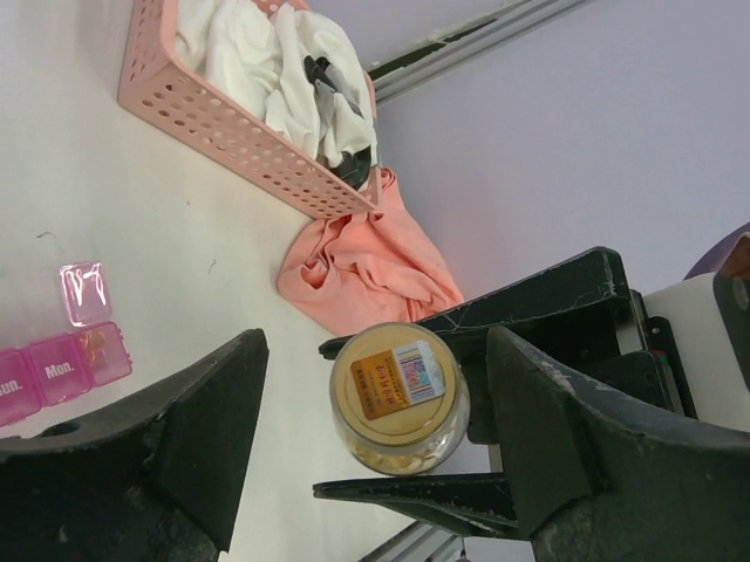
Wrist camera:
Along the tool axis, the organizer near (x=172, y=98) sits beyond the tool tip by 265 mm.
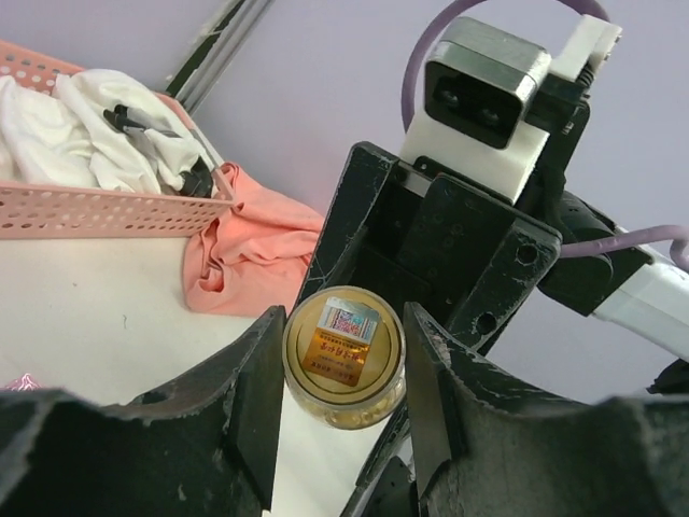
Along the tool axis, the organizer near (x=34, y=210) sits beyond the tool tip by 197 mm.
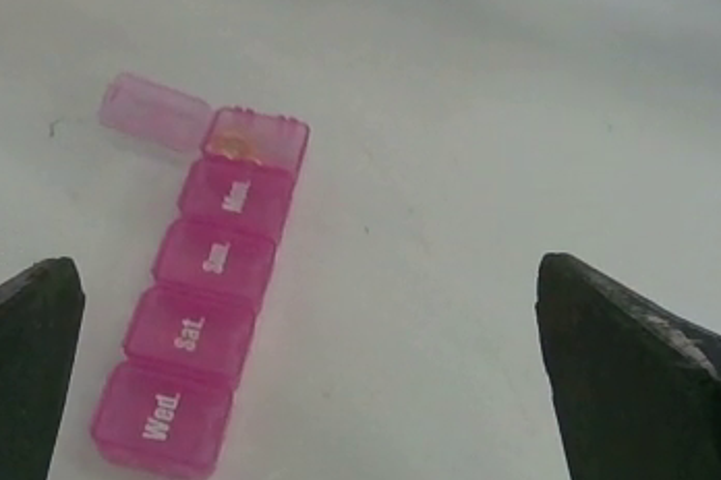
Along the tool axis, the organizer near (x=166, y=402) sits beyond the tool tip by 22 mm.
